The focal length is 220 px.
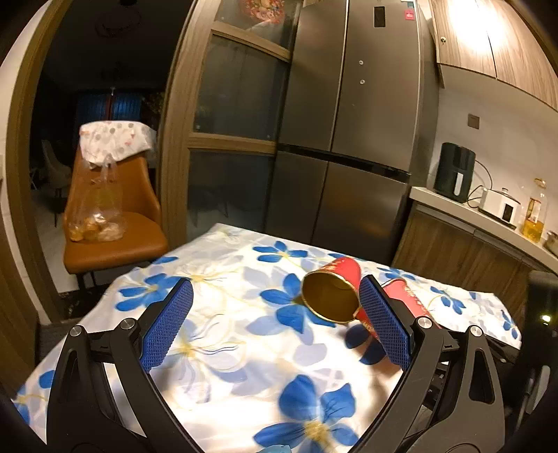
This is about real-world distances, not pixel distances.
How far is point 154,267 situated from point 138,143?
817 millimetres

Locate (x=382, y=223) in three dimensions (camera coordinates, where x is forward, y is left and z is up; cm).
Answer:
(77.0, -41.9, -0.6)

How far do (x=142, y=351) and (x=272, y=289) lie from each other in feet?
0.754

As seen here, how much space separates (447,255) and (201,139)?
1190 mm

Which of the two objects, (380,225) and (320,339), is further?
(380,225)

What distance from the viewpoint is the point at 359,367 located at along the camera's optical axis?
0.555 ft

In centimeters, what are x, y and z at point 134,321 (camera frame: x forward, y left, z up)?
(6.4, 5.7, -4.0)

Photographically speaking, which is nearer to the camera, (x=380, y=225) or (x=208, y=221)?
(x=380, y=225)

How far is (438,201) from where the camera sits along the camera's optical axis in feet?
2.201

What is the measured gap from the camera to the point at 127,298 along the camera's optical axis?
0.204m

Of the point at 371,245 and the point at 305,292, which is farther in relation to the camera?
the point at 371,245

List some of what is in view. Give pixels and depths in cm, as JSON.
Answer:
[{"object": "orange chair", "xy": [143, 233], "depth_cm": 72.0}, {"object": "steel fridge", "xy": [351, 115], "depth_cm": 77.3}]

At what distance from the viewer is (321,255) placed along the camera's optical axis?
406mm

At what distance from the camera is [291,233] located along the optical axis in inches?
44.81

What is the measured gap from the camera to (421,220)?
2.458 ft

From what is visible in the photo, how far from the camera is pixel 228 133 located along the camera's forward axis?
99.1cm

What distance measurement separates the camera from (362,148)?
0.771m

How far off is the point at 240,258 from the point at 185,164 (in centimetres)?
70.6
